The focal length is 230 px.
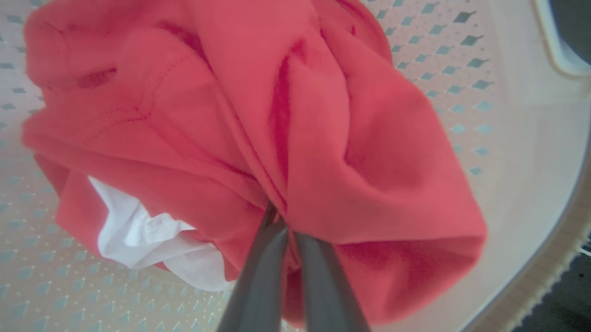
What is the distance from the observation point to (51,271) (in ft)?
0.414

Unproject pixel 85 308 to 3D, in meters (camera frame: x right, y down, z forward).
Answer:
(-0.128, 0.091, 0.130)

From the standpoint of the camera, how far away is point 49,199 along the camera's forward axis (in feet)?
0.473

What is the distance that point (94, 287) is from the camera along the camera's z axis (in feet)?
0.466

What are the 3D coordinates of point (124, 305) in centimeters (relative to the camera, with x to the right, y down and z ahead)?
(-11.7, 10.0, 15.0)

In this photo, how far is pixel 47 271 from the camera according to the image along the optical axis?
0.408ft

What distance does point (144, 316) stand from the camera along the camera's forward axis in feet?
0.510

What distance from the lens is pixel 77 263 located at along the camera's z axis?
0.141 meters

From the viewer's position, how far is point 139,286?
16.5cm

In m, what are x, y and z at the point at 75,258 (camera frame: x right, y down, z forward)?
(-0.145, 0.065, 0.142)

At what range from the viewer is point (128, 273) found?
163 millimetres

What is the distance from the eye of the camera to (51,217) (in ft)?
0.462
